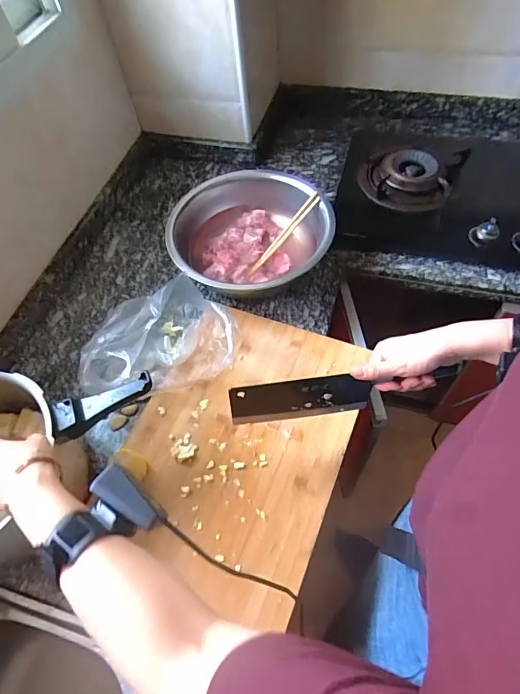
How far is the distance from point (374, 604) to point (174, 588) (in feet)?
1.36

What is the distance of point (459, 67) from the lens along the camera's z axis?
92.2 centimetres

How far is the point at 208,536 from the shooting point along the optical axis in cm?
57.1

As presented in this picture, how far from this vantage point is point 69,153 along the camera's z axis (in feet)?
2.62

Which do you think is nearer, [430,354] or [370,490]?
[430,354]

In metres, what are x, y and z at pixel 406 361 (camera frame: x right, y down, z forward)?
(0.179, 0.018, 0.507)

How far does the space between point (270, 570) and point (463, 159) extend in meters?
0.91

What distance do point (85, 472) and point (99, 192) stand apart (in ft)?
1.95

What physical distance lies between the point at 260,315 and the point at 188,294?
0.15m

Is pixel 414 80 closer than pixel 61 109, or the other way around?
pixel 61 109

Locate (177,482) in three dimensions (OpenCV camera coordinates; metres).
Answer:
(-0.121, 0.199, 0.616)

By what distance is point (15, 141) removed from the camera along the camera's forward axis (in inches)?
27.73

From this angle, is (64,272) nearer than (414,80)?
Yes

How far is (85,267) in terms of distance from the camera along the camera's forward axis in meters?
0.88

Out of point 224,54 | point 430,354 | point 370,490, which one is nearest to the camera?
point 430,354

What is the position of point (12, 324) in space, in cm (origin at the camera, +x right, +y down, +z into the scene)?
(-45.1, -4.0, 76.1)

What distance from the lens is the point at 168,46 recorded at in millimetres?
794

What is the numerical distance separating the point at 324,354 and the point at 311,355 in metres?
0.02

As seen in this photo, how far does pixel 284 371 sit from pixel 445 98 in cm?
79.9

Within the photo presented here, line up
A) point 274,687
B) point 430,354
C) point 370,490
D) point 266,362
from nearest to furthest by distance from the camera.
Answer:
point 274,687, point 430,354, point 266,362, point 370,490

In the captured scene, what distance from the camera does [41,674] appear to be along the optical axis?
0.69m

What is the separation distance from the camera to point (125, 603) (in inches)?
11.65

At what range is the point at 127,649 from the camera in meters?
0.28
